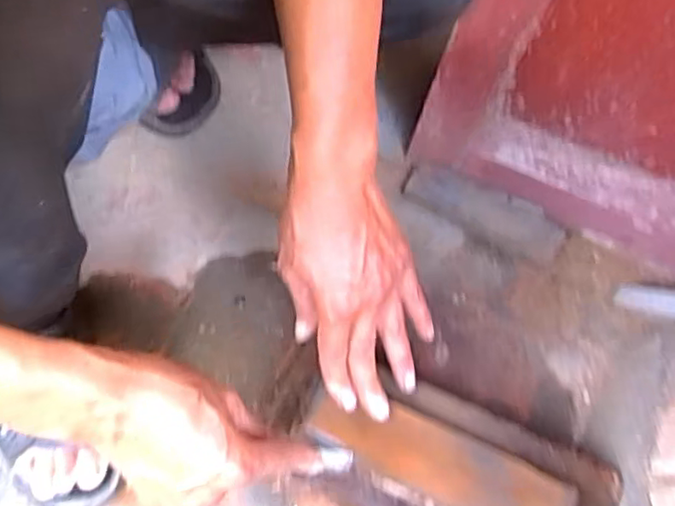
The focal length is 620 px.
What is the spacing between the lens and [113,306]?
59.6cm

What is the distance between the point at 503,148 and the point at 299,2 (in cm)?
35.7

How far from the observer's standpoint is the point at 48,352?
0.316m

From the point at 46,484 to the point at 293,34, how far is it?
1.395 ft

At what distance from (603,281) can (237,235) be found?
0.383 metres

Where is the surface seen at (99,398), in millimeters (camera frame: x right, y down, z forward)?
(-133, 80, 326)

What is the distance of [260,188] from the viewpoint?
0.695 m

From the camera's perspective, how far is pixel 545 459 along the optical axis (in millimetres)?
488

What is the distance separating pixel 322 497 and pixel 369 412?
0.139 metres

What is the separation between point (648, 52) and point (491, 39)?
136 millimetres

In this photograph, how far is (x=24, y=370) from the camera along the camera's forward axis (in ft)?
1.002

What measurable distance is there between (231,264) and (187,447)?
0.315 m

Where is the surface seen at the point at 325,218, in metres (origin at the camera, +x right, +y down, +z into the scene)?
(-0.012, -0.023, 0.410)

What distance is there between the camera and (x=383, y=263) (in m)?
0.441

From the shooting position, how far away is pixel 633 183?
67.2cm

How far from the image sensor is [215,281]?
642 mm

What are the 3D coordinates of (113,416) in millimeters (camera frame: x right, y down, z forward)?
(-128, 92, 334)

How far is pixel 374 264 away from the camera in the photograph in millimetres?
435
